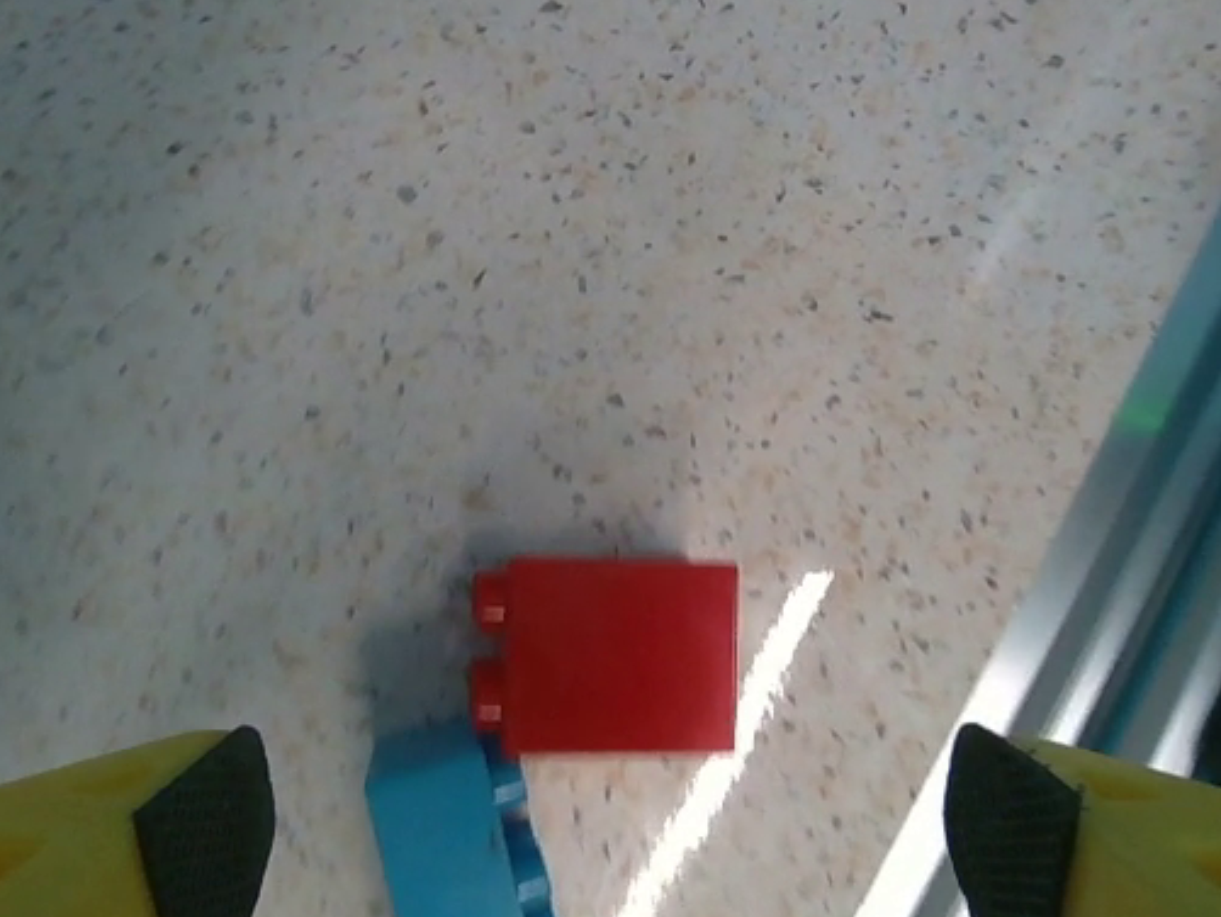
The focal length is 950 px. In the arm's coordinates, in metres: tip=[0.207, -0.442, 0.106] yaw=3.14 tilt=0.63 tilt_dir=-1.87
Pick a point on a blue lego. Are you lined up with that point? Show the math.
Blue lego: pixel (465, 889)
Spot straight below the gripper: (535, 699)
Gap right in the image ≈ -0.011 m
Gap up in the image ≈ -0.028 m
Image right, in the arm's axes = (cos(yaw), sin(yaw)) = (cos(3.14), sin(3.14)) = (-1.000, 0.002)
Image up, in the arm's axes = (-sin(yaw), cos(yaw)) = (-0.002, -1.000)
Move = gap right × image right + gap up × image up = -0.011 × (-1.000, 0.002) + (-0.028) × (-0.002, -1.000) = (0.011, 0.028) m
New position = tip + move = (0.207, -0.442) + (0.011, 0.028) = (0.218, -0.414) m
Distance to move = √(0.011² + 0.028²) = 0.030 m
Lined up (within 0.02 m)? 0.030 ≥ 0.02, so no
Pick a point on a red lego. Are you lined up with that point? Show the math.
Red lego: pixel (611, 653)
Spot straight below the gripper: (535, 699)
Gap right in the image ≈ 0.012 m
Gap up in the image ≈ 0.007 m
Image right, in the arm's axes = (cos(yaw), sin(yaw)) = (cos(3.14), sin(3.14)) = (-1.000, 0.002)
Image up, in the arm's axes = (-sin(yaw), cos(yaw)) = (-0.002, -1.000)
Move = gap right × image right + gap up × image up = 0.012 × (-1.000, 0.002) + 0.007 × (-0.002, -1.000) = (-0.012, -0.007) m
New position = tip + move = (0.207, -0.442) + (-0.012, -0.007) = (0.195, -0.449) m
Distance to move = √((-0.012)² + (-0.007)²) = 0.014 m
Lined up (within 0.02 m)? 0.014 < 0.02, so yes
